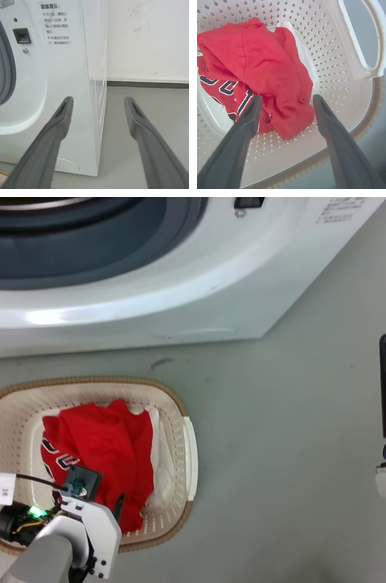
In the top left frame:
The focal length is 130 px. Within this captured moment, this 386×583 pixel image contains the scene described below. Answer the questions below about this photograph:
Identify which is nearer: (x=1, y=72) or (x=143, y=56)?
(x=1, y=72)

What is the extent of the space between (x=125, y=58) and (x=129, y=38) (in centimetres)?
11.8

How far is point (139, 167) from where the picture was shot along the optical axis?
486mm

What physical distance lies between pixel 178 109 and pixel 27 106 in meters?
0.750

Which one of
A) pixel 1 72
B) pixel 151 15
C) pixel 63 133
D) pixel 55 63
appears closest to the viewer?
pixel 63 133

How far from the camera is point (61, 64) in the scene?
7.54 inches

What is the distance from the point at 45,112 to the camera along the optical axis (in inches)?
10.42

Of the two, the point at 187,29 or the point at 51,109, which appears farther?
the point at 187,29

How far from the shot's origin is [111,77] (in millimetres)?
874

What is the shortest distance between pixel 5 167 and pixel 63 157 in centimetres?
29.1

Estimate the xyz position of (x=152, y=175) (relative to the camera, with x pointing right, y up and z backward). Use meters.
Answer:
(0.029, -0.040, -0.062)

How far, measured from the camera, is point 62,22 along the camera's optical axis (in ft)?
0.512

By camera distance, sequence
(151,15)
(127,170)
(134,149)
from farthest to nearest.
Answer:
(151,15)
(134,149)
(127,170)

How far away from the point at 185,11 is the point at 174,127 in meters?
0.565

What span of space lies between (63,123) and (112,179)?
18.87 inches

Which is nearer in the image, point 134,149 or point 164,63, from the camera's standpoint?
point 134,149

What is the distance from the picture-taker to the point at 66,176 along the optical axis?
0.470 m

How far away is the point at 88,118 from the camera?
0.260 m

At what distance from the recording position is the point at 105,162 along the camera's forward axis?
1.667 feet

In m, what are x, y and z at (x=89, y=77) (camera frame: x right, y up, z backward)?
(-0.008, 0.027, -0.208)

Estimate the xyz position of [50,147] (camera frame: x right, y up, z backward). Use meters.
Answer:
(-0.023, -0.027, -0.068)

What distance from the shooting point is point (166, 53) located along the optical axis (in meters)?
0.721

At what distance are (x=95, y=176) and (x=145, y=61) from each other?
660mm
